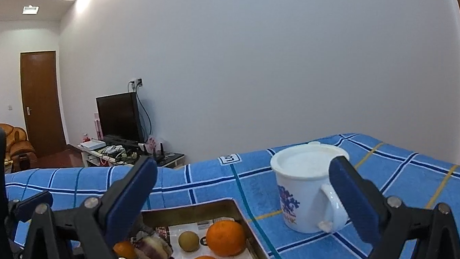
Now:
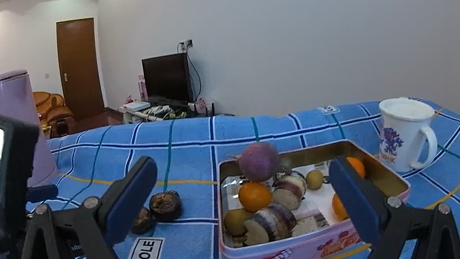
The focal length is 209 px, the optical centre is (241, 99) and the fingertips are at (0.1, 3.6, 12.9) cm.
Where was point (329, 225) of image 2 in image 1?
out of view
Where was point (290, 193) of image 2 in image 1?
[144, 255]
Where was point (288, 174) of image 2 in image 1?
[149, 234]
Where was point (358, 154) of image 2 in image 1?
[239, 216]
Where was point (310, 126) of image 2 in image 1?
[202, 179]
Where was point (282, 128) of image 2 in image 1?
[172, 181]
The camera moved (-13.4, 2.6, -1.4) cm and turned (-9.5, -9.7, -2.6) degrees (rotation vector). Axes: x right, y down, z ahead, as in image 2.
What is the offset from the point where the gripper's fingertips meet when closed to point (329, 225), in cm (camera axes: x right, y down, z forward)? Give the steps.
In image 1: out of view, so can't triangulate
Depth by eye ~ 18.3 cm
Right of the camera ~ 9.6 cm
Down from the camera ~ 13.7 cm
Offset = (right, down, depth) - fingertips = (9.6, 13.7, 18.3) - (0.1, 3.6, 12.9) = (9.5, 10.1, 5.4) cm
Would the fingertips close on that exact spot? no
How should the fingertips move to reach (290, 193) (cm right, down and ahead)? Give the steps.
In image 1: (144, 255)
Lens distortion: too large to triangulate
Depth by eye ~ 21.5 cm
Right of the camera ~ 5.5 cm
Down from the camera ~ 10.6 cm
Offset = (right, down, depth) - fingertips = (5.5, 10.6, 21.5) - (0.1, 3.6, 12.9) = (5.4, 7.0, 8.6) cm
Would the fingertips close on that exact spot? no
